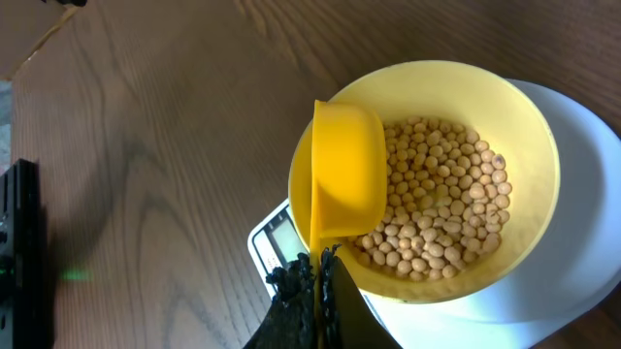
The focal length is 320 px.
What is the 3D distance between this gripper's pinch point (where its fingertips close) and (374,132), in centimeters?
6.7

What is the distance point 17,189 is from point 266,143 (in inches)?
15.21

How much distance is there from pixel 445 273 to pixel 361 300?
0.103 metres

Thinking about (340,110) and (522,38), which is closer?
(340,110)

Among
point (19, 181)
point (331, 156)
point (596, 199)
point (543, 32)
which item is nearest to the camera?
point (331, 156)

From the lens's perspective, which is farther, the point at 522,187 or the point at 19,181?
the point at 19,181

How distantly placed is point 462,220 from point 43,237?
48.3cm

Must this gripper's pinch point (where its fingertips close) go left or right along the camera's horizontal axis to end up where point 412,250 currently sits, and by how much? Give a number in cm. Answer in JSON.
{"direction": "right", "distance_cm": 5.6}

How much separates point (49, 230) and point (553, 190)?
20.33 inches

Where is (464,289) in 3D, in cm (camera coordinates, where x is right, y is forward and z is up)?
(6.8, 13.6, -5.1)

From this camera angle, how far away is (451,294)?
136mm

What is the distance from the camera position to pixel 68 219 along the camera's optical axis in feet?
1.280

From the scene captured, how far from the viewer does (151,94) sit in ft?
1.365

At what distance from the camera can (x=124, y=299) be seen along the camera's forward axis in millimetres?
301

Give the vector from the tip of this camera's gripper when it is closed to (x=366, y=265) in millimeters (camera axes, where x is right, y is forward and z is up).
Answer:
(32, 73, -15)

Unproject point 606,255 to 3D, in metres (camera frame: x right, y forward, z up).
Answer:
(0.134, 0.139, -0.037)

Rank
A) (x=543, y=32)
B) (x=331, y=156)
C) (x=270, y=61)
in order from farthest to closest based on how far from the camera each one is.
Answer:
(x=270, y=61) → (x=543, y=32) → (x=331, y=156)

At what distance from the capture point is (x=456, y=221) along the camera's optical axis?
163mm

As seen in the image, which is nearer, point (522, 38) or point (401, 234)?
point (401, 234)

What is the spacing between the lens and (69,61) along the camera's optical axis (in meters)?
0.578

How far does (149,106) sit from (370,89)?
0.336 meters

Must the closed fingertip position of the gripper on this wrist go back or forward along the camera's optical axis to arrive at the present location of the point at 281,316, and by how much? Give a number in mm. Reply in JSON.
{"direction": "back", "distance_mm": 28}

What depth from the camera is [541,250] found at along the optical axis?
14.8 centimetres

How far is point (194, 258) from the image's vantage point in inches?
11.17

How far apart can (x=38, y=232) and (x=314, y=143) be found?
0.459 metres

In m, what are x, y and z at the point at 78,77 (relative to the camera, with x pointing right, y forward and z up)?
(-0.394, 0.536, 0.165)

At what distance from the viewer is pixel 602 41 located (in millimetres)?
209
